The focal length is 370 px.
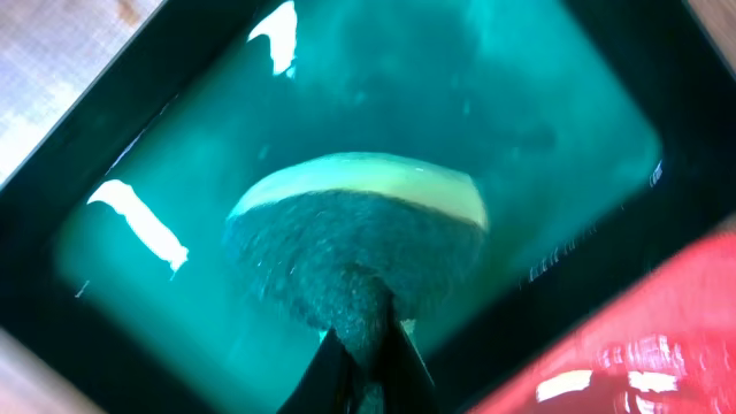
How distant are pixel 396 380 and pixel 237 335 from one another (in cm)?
14.6

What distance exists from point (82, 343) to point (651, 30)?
0.27 m

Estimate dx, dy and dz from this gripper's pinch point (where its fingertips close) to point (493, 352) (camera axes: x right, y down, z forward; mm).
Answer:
(58, 33, 76)

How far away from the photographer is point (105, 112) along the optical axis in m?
0.14

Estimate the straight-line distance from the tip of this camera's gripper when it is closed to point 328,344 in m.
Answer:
0.02

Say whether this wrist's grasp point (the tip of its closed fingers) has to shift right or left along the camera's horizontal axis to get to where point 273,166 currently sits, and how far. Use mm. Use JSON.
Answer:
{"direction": "left", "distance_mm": 43}

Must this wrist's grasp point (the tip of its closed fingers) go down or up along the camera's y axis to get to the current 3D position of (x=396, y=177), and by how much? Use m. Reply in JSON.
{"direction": "up", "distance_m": 0.047}

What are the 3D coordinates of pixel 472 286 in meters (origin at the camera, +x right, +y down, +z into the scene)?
(0.050, 0.038, 0.182)

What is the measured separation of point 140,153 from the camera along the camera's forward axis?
16.9 centimetres

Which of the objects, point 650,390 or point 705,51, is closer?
point 705,51

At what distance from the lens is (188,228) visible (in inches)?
6.95

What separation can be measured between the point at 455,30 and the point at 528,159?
0.07 m

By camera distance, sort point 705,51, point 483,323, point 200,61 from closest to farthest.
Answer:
point 705,51 → point 200,61 → point 483,323

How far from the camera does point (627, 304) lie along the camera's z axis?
18.4 cm

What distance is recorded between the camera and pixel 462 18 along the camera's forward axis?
156 millimetres

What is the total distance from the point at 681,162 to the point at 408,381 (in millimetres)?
165

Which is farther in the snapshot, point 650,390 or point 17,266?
point 650,390

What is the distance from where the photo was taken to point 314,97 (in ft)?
0.54

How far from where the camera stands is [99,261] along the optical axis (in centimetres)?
18.0

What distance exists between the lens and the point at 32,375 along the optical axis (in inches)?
7.75

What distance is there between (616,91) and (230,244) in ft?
0.61

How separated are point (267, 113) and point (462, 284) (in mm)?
121

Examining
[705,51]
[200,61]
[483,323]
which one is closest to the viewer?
[705,51]

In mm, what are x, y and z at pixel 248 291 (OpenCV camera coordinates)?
(-59, 41, 183)

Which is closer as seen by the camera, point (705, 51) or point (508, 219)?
point (705, 51)

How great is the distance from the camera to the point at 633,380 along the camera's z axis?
0.633ft

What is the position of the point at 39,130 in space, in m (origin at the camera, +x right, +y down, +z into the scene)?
(-0.151, -0.036, 0.169)
